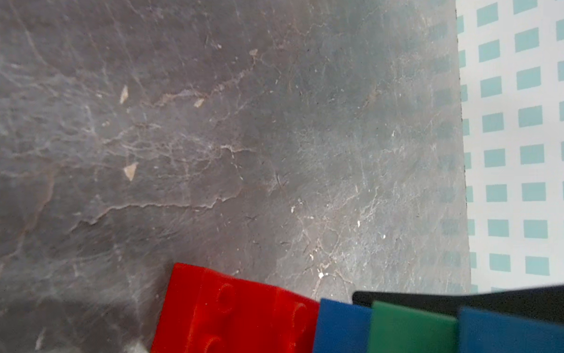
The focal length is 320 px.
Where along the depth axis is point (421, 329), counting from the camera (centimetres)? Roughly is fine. 9
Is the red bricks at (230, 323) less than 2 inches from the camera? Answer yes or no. no
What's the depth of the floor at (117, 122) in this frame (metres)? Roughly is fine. 0.10
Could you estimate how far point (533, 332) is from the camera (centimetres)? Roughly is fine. 7
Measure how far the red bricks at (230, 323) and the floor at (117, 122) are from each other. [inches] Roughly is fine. 3
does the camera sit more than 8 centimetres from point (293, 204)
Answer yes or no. yes
